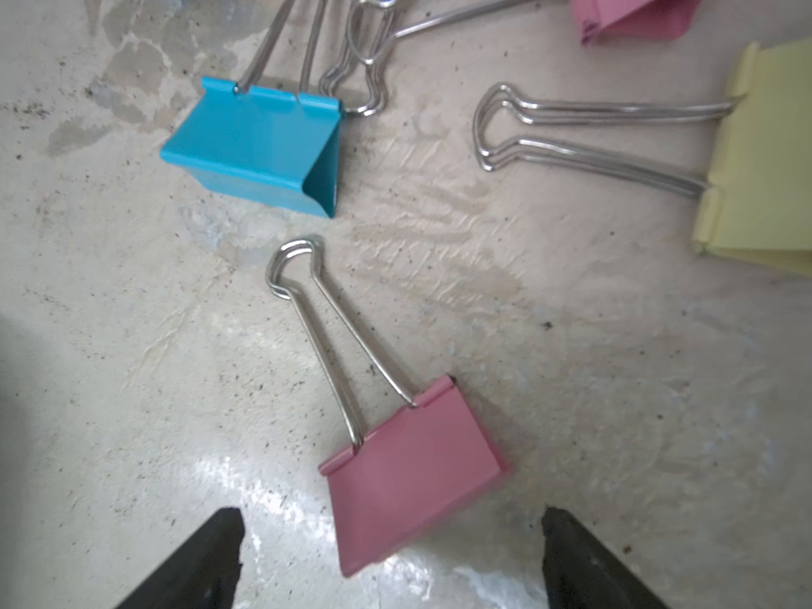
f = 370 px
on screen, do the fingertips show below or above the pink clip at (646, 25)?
below
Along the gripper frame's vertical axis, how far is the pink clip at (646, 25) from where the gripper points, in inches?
up by 4.4 inches
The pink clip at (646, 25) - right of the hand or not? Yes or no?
yes
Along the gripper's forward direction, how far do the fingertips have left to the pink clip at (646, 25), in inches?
2.7 inches
